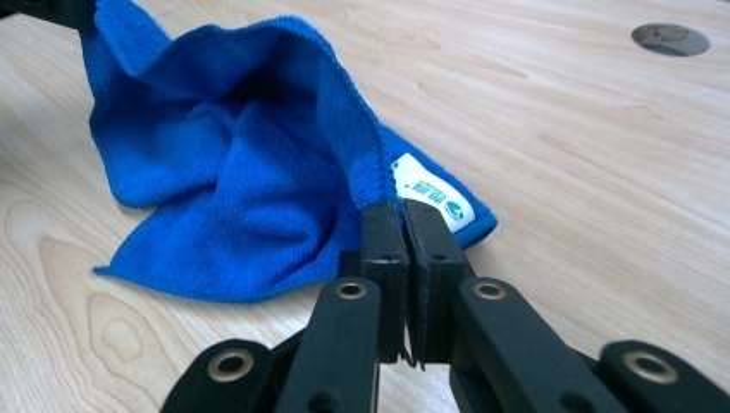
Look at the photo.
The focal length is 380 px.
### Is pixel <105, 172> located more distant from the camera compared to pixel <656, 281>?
Yep.

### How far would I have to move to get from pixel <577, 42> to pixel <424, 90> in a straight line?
Roughly 13.3 centimeters.

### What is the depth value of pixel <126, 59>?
Roughly 17.4 centimeters.

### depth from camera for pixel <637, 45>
Roughly 27.6 centimeters.

